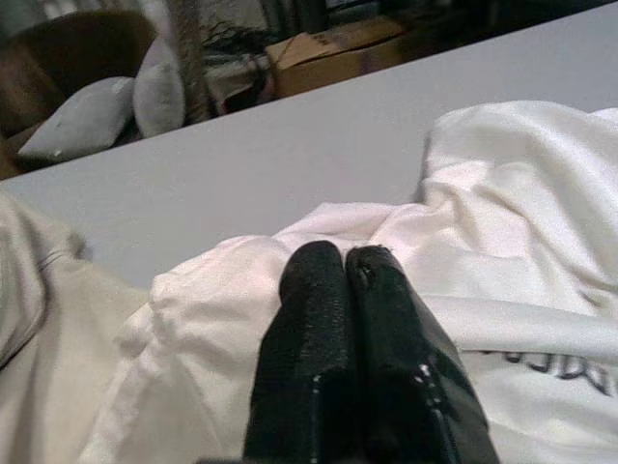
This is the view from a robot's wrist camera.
distance camera pixel [85, 262]
28.2 cm
Who's closer to the camera, pixel [497, 106] or pixel [374, 44]?
Pixel [497, 106]
Depth-wise, which is further back, pixel [251, 203] or pixel [562, 246]?
Pixel [251, 203]
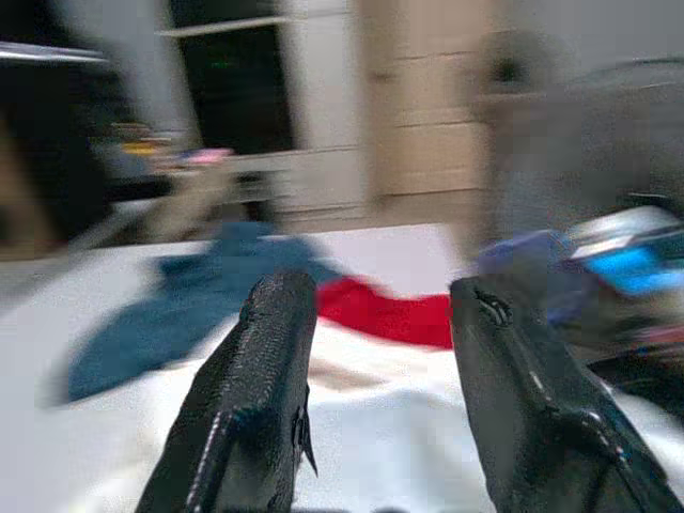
distance camera pixel [299, 434]
7.5 cm
Who's closer to the camera, pixel [508, 117] or pixel [277, 383]?
Pixel [277, 383]
Depth-wise, which is further back, pixel [149, 250] or pixel [477, 432]?
Pixel [149, 250]
